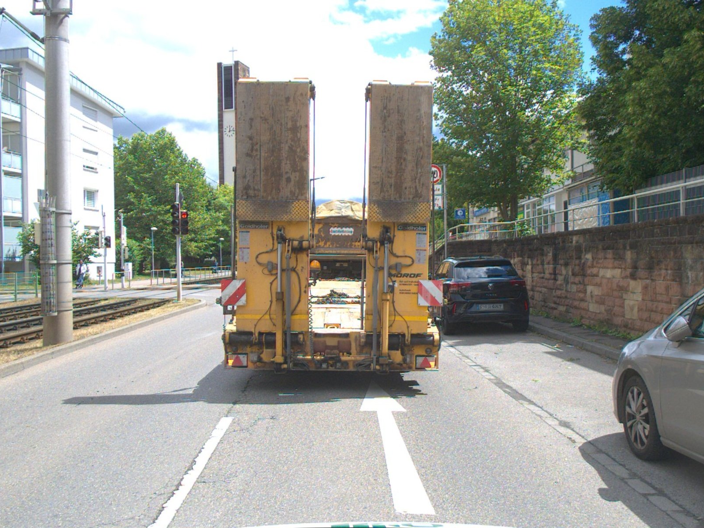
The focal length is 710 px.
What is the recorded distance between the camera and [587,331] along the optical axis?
13.3m

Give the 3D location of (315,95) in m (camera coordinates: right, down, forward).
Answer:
(-0.42, -1.85, 8.20)

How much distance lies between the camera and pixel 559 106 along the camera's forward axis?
27217 millimetres

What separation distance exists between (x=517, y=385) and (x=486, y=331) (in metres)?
6.25

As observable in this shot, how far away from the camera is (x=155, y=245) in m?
64.4

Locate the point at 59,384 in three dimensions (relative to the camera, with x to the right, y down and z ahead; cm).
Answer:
(-367, 144, 890)

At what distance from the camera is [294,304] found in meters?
8.16

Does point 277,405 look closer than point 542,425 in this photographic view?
No

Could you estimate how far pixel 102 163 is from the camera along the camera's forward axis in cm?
5277

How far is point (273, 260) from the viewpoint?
8221 millimetres

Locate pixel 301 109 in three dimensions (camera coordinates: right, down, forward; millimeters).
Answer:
(-574, -1655, 8000)

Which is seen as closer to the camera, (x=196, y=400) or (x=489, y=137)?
(x=196, y=400)

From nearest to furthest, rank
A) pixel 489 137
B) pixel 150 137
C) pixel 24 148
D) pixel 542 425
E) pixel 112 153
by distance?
pixel 542 425 < pixel 489 137 < pixel 24 148 < pixel 112 153 < pixel 150 137

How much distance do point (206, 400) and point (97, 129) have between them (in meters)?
48.9

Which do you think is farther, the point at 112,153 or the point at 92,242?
the point at 112,153

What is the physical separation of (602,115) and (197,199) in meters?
53.2

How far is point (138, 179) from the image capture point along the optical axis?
6374 centimetres

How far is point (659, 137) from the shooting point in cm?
1542

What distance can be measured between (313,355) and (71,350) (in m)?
5.21

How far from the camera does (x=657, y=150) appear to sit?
628 inches

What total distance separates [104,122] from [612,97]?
1672 inches

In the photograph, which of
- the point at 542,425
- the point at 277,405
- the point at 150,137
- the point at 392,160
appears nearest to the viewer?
the point at 542,425

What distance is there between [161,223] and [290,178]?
5833 cm
